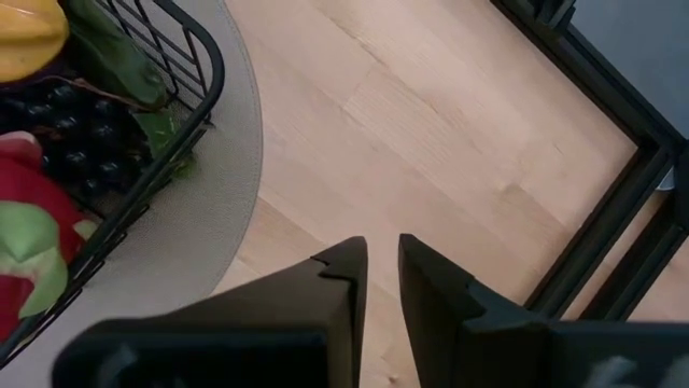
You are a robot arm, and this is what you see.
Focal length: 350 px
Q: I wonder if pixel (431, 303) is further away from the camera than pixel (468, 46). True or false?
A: False
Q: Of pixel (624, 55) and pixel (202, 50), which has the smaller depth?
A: pixel (202, 50)
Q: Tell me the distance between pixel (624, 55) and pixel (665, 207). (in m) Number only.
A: 0.147
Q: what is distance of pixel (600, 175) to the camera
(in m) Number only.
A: 0.320
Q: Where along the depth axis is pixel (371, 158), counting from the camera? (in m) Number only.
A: 0.285
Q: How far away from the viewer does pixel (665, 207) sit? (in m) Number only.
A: 0.322
